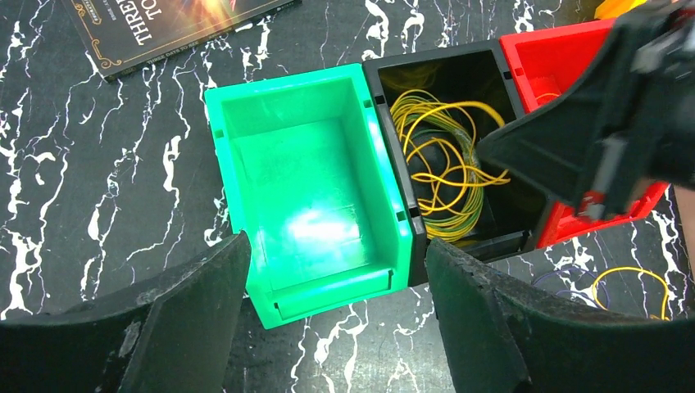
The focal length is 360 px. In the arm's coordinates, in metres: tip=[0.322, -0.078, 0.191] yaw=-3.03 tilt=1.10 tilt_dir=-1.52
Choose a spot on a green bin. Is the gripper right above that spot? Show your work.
Green bin: at (311, 196)
Going straight down, the gripper lands at: (315, 261)
Error right in the picture ≈ -0.005 m
Error up in the picture ≈ 0.058 m
Picture right, in the arm's axes = (cos(yaw), sin(yaw)) = (cos(-3.03), sin(-3.03)) = (-0.994, -0.111)
Picture up, in the arm's axes = (-sin(yaw), cos(yaw)) = (0.111, -0.994)
Move = error right * picture right + error up * picture up = -0.005 * (-0.994, -0.111) + 0.058 * (0.111, -0.994) = (0.011, -0.057) m
Goal = tip + move = (0.322, -0.078) + (0.011, -0.057) = (0.333, -0.135) m
Distance to move = sqrt(0.011^2 + (-0.057)^2) = 0.058 m
Lined up (within 0.02 m)? 0.058 >= 0.02, so no
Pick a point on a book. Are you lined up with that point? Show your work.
Book: at (172, 24)
Going straight down, the gripper lands at: (315, 261)
Error right in the picture ≈ -0.143 m
Error up in the picture ≈ 0.223 m
Picture right, in the arm's axes = (cos(yaw), sin(yaw)) = (cos(-3.03), sin(-3.03)) = (-0.994, -0.111)
Picture up, in the arm's axes = (-sin(yaw), cos(yaw)) = (0.111, -0.994)
Move = error right * picture right + error up * picture up = -0.143 * (-0.994, -0.111) + 0.223 * (0.111, -0.994) = (0.167, -0.206) m
Goal = tip + move = (0.322, -0.078) + (0.167, -0.206) = (0.489, -0.284) m
Distance to move = sqrt(0.167^2 + (-0.206)^2) = 0.265 m
Lined up (within 0.02 m)? 0.265 >= 0.02, so no
